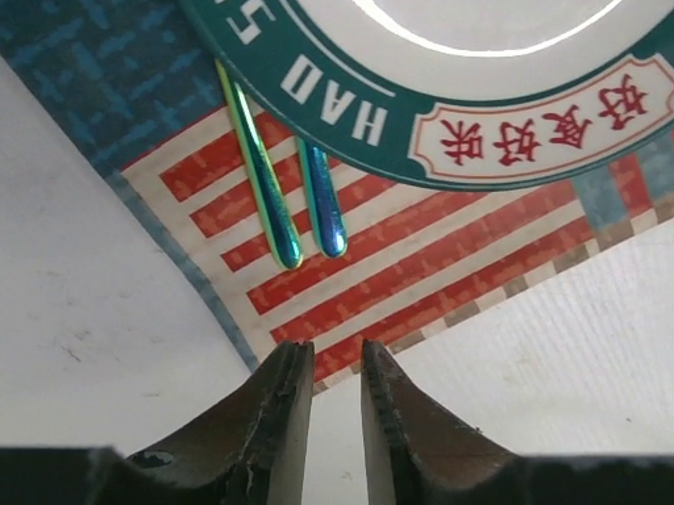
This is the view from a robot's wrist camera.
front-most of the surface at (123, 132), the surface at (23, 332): The surface at (123, 132)
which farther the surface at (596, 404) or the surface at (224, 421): The surface at (596, 404)
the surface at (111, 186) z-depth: 19 cm
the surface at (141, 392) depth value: 24 cm
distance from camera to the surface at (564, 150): 19 cm
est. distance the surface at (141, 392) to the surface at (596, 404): 22 cm
